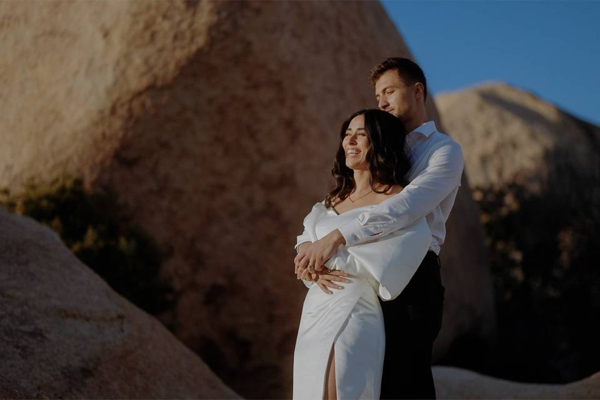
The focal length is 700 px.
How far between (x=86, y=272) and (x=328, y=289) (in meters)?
2.30

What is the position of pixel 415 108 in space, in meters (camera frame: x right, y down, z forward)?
(0.49, -0.39, 2.95)

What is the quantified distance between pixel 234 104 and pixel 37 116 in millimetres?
1930

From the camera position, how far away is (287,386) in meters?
6.50

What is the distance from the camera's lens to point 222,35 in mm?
6500

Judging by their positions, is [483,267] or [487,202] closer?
[483,267]

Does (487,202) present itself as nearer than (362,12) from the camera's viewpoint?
No

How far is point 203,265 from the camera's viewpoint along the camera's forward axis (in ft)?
21.2

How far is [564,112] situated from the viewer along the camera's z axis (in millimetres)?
15508

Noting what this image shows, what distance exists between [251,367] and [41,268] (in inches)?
115

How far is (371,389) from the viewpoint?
2504mm

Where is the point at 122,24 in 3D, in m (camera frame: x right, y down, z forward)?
(-1.70, -1.67, 6.63)

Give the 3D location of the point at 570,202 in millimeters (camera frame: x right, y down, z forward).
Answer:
(4153, 34, 10656)

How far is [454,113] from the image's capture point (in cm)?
1571

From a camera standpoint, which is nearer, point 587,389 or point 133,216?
point 587,389

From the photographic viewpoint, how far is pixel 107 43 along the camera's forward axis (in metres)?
6.65

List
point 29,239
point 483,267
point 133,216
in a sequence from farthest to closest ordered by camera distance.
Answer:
point 483,267
point 133,216
point 29,239

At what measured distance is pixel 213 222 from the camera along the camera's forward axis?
6.49m

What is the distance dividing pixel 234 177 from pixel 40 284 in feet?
9.18

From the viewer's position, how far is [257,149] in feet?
21.5

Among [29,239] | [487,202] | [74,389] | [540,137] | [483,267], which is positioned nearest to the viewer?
[74,389]

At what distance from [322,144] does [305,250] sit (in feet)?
13.1

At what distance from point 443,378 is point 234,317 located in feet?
7.74
